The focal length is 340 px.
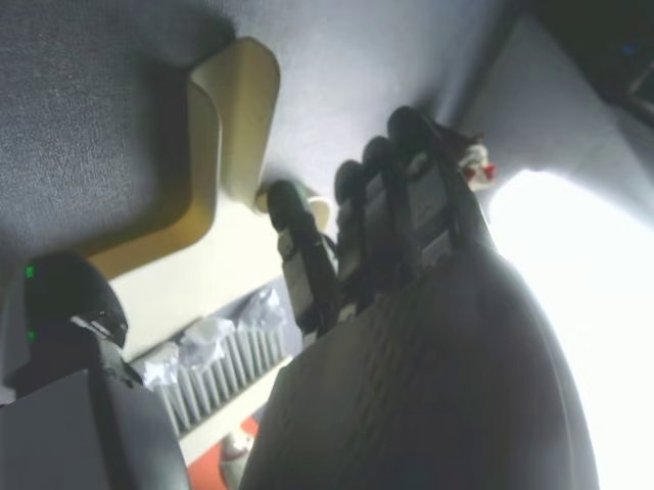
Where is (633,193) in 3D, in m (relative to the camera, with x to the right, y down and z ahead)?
(0.254, -0.061, 0.298)

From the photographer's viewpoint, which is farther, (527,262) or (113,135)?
(527,262)

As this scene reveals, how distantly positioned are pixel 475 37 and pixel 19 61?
303 millimetres

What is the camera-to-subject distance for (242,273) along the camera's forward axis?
24.2 cm

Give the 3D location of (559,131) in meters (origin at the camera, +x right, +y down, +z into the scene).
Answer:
(0.199, -0.123, 0.317)

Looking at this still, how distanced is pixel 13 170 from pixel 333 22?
5.88 inches

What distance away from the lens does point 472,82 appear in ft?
1.098

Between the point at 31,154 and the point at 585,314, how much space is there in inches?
18.36

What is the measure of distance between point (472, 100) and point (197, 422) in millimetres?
413

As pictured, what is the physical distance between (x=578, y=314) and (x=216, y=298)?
0.384 m

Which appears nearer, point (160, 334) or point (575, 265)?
point (160, 334)

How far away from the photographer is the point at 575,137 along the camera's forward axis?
31.0cm

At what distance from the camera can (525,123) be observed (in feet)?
1.100

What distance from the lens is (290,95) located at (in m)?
0.178

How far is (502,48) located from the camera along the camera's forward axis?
0.326 m

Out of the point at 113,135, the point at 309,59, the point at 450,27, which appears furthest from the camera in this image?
the point at 450,27

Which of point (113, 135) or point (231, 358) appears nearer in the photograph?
point (113, 135)

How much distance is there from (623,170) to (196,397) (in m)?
0.418

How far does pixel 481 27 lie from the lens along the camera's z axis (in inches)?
10.84

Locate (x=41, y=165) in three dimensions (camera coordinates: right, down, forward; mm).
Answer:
(-107, -33, 114)

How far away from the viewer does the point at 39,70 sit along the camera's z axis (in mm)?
98

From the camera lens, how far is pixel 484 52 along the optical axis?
309 millimetres

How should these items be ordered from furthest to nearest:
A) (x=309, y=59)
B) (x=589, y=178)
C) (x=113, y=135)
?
(x=589, y=178) → (x=309, y=59) → (x=113, y=135)
